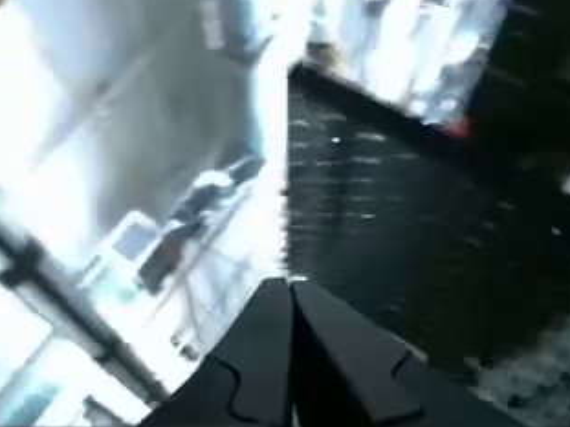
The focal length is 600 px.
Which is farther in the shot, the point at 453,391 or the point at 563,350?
the point at 563,350

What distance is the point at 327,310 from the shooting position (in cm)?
9.1

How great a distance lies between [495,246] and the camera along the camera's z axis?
407 millimetres

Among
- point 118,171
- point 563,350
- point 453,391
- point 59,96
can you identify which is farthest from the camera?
point 118,171

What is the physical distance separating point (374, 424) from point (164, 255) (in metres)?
3.998

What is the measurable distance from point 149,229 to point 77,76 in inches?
51.08

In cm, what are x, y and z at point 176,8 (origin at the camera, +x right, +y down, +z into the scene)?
(-56.7, -106.8, 304.6)

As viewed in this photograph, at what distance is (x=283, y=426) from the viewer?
5.9cm

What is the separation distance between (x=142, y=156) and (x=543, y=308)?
10.482ft

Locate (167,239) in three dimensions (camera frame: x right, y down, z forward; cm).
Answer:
(-79.2, 17.2, 394.0)

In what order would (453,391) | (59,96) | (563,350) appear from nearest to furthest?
(453,391) → (563,350) → (59,96)

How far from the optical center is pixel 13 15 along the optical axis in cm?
232.6

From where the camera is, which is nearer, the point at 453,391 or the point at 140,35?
the point at 453,391

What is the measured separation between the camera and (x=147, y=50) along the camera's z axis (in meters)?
3.032

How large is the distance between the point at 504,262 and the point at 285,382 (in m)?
0.374

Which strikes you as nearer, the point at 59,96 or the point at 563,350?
the point at 563,350

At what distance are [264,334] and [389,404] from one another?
0.022m

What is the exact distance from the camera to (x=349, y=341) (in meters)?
0.079

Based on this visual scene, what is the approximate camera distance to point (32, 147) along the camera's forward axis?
2.730 meters

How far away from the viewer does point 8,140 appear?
102.63 inches

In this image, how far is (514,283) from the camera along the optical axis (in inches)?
16.48

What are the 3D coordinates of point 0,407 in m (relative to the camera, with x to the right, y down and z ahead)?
(-1.697, 1.161, 3.411)

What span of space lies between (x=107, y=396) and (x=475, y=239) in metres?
4.051
